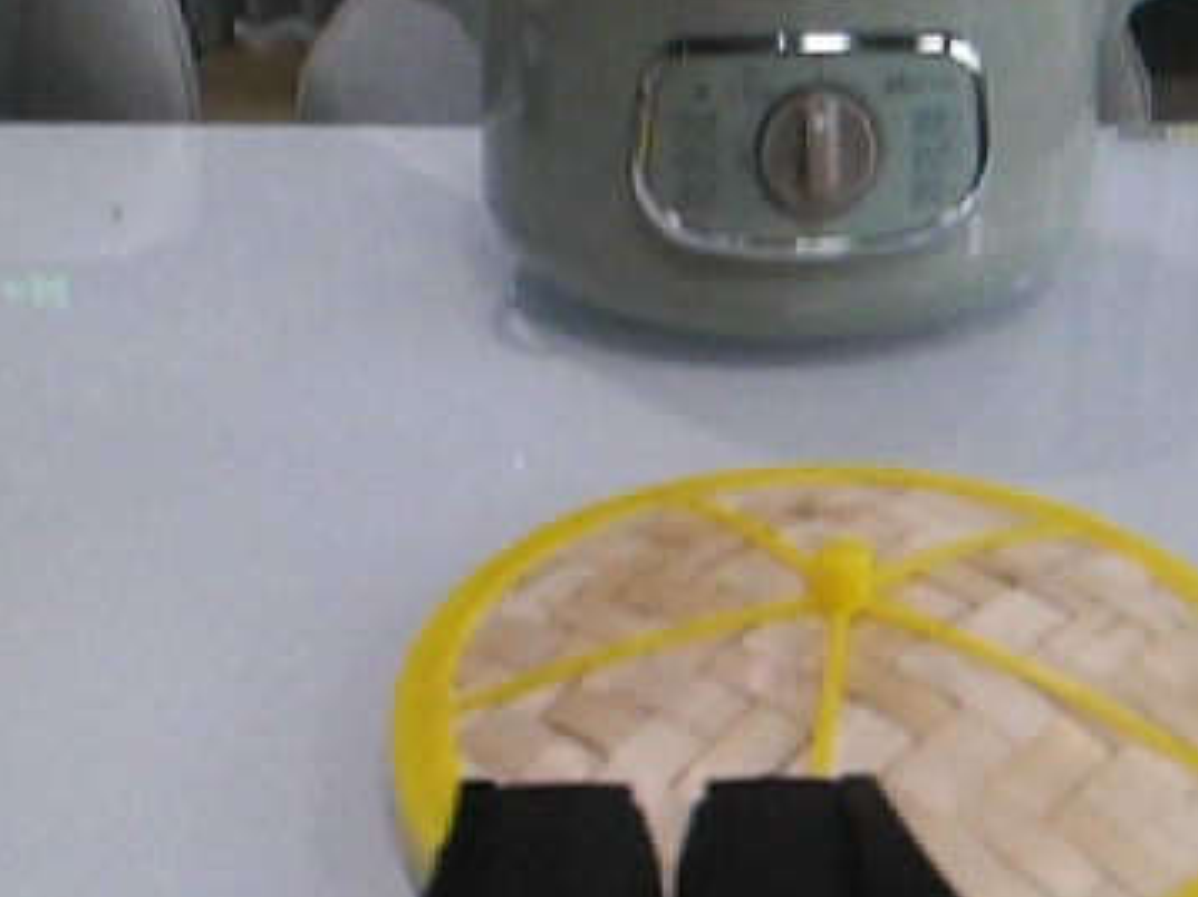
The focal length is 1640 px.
Does the right side of the frame lie nearer to the knob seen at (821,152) than the left side does?
Answer:
Yes
Is it false that the knob sits right of the photo's centre?
Answer:
No
